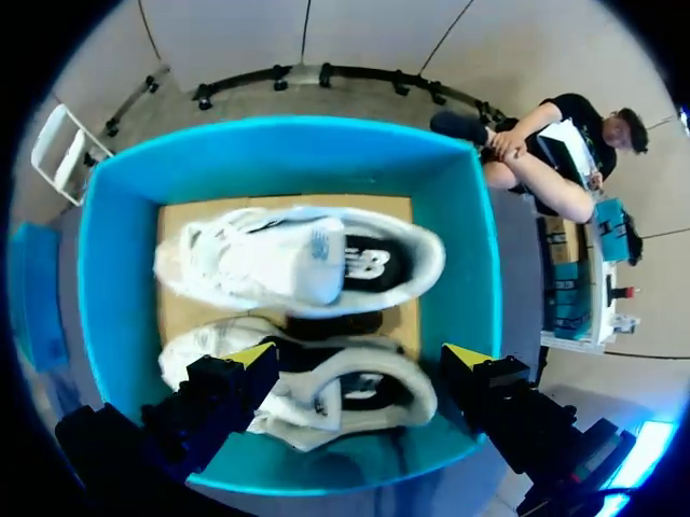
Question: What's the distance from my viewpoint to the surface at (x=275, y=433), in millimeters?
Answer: 145 mm

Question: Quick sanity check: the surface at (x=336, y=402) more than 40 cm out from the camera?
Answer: No

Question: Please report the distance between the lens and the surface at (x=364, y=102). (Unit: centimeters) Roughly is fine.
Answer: 117 cm

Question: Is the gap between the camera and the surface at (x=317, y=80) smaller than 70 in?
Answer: Yes

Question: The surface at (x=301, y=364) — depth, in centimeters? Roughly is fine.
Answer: 17 cm

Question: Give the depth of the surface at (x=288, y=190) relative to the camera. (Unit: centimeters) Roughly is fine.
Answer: 24 cm

